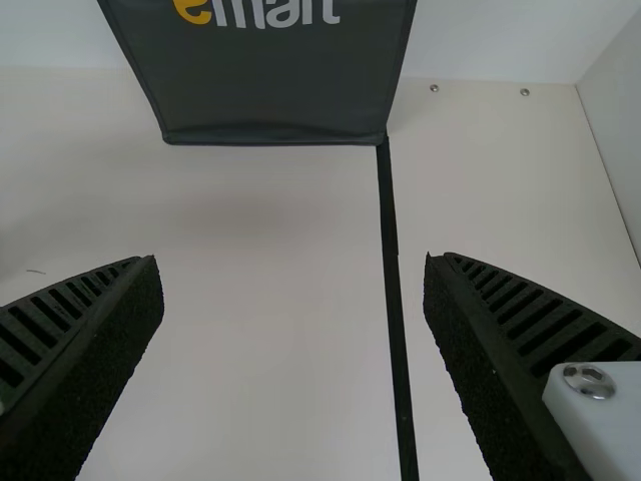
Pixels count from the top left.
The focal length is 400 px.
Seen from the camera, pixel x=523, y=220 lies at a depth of 19.7 inches.
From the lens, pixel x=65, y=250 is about 18.0 inches away.
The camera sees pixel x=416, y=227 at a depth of 19.3 inches.
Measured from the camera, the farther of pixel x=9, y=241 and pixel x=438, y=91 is pixel x=438, y=91.
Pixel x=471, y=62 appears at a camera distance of 22.6 inches.
